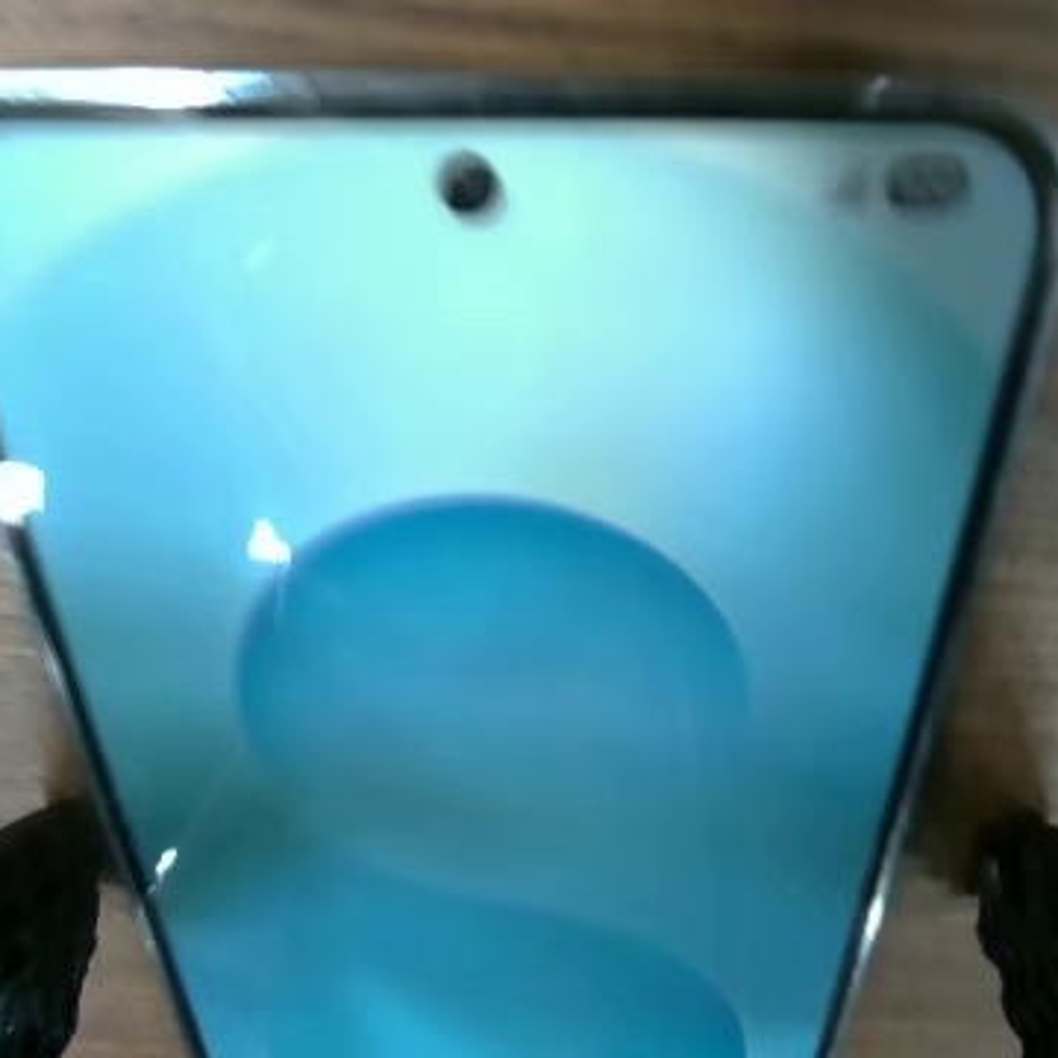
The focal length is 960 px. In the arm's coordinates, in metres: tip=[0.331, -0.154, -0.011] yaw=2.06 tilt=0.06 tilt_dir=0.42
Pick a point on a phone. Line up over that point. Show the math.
Phone: at (486, 383)
Spot straight below the gripper: (547, 869)
Gap right in the image: about -0.004 m
Gap up in the image: about 0.052 m
Image right, in the arm's axes = (cos(yaw), sin(yaw)) = (cos(2.06), sin(2.06)) = (-0.470, 0.883)
Image up, in the arm's axes = (-sin(yaw), cos(yaw)) = (-0.883, -0.470)
Move = gap right * image right + gap up * image up = -0.004 * (-0.470, 0.883) + 0.052 * (-0.883, -0.470) = (-0.044, -0.028) m
Target = tip + move = (0.331, -0.154) + (-0.044, -0.028) = (0.287, -0.182) m
Distance to move = sqrt((-0.044)^2 + (-0.028)^2) = 0.052 m
Lined up before the move (within 0.02 m)? 0.052 >= 0.02, so no
